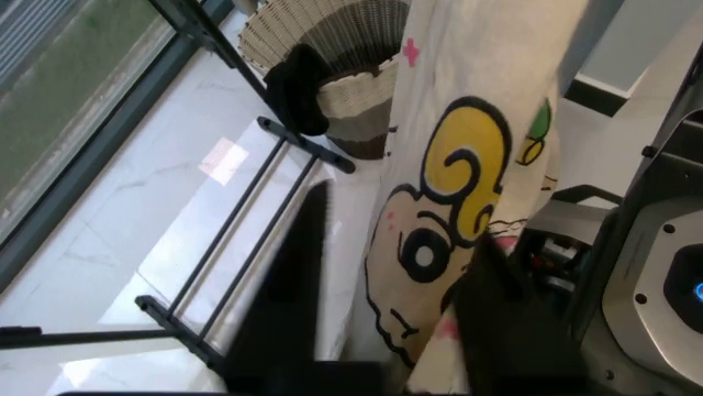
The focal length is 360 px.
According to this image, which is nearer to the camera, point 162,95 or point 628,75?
point 628,75

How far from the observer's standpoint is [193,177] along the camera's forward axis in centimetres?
128.7

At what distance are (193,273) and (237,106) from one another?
2.057 ft

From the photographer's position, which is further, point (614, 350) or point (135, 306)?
point (135, 306)

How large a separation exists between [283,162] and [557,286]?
0.88 meters

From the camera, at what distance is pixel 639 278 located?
275mm

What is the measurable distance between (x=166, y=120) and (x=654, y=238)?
1.50 m

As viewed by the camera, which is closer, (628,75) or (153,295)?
(628,75)

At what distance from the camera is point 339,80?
72.9 cm

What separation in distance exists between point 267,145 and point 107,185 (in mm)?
647

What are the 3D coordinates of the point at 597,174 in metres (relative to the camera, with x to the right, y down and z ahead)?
(0.715, -0.079, 1.022)

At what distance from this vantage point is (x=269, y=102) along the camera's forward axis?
0.76 m

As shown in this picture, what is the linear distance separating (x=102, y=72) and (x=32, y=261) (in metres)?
0.74

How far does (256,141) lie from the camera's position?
1284mm

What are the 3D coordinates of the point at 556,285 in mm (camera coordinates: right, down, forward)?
(451, 181, 773)

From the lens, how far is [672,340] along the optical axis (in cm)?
25.7

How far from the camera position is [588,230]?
2.405ft

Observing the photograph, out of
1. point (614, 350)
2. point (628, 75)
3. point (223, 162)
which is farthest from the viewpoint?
point (223, 162)

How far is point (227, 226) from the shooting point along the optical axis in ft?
3.90

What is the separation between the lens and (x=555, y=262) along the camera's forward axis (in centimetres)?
80.4

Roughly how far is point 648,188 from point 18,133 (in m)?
1.61

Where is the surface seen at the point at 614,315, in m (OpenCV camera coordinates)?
(0.210, 0.089, 0.281)

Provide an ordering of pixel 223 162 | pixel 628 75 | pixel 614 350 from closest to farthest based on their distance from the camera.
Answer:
pixel 614 350, pixel 628 75, pixel 223 162
